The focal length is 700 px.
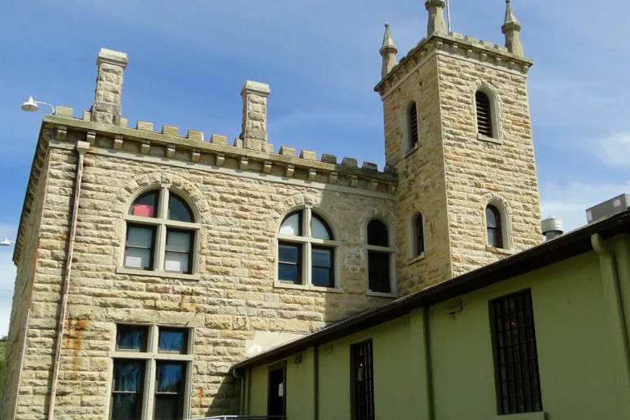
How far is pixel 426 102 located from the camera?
21.6m

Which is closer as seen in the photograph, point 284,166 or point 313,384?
point 313,384

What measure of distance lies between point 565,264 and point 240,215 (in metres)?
12.2

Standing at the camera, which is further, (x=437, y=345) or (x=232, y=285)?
(x=232, y=285)

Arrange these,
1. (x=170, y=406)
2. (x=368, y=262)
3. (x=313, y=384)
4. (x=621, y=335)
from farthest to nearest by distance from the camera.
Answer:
(x=368, y=262) > (x=170, y=406) > (x=313, y=384) > (x=621, y=335)

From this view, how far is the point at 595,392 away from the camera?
27.4 feet

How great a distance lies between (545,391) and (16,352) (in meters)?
14.7

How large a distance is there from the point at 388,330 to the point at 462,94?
10.6 m

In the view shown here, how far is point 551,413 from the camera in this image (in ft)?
29.4

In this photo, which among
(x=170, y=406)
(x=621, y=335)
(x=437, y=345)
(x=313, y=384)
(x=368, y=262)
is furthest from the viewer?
(x=368, y=262)

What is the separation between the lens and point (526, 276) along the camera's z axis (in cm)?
985

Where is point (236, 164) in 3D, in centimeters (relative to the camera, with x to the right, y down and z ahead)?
(-228, -131, 2056)

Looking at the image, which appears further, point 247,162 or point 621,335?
point 247,162

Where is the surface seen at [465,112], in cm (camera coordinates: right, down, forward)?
(459, -297, 2126)

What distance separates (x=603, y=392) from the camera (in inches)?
324

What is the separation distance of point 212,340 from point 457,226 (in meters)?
7.44

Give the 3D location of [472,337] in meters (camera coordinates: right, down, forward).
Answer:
(2.43, 1.96, 10.70)

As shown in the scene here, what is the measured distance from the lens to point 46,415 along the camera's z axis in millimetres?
16520

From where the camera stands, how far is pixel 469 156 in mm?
20786

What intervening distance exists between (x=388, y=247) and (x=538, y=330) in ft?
41.0

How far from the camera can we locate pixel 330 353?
49.1 ft

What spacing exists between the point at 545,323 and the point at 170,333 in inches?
457

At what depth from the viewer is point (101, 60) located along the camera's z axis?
19.9m
